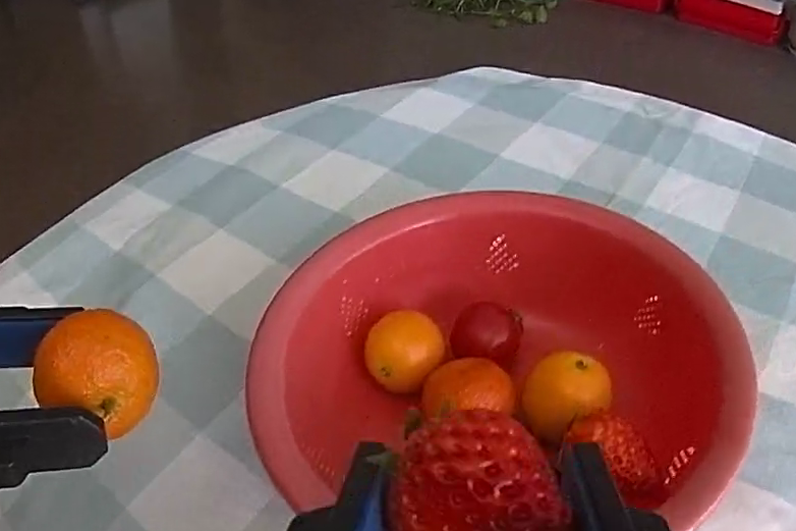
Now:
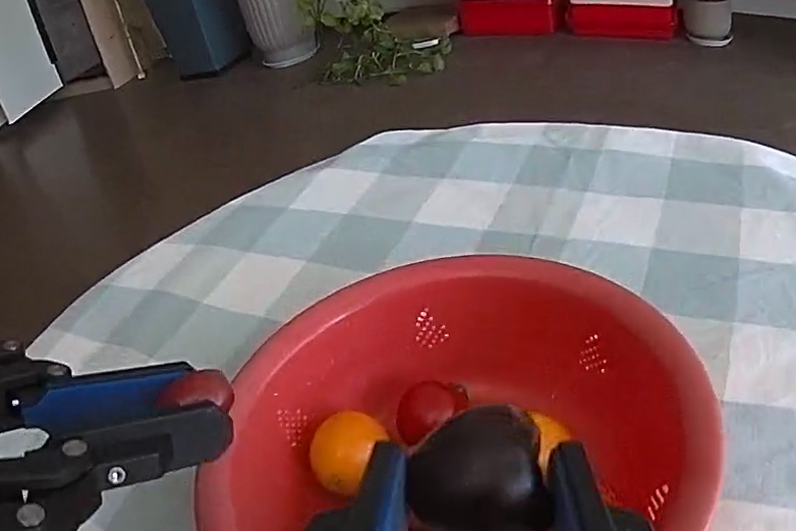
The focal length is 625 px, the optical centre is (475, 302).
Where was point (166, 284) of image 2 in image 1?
[246, 163]
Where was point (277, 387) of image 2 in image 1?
[345, 276]
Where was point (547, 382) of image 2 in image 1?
[600, 330]
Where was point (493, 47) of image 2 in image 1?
[597, 12]
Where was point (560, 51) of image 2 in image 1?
[661, 32]
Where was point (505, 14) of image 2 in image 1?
out of view
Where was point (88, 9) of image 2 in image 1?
out of view
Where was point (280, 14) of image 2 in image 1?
out of view
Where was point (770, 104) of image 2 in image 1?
out of view
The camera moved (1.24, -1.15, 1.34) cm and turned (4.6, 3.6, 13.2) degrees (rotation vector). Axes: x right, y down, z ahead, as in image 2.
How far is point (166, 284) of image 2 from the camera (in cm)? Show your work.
Match in image 1: (246, 163)
Lens distortion: too large to triangulate
Depth ≈ 40.8 cm
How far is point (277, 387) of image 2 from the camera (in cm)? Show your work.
Match in image 1: (345, 276)
Lens distortion: too large to triangulate
Depth ≈ 26.1 cm
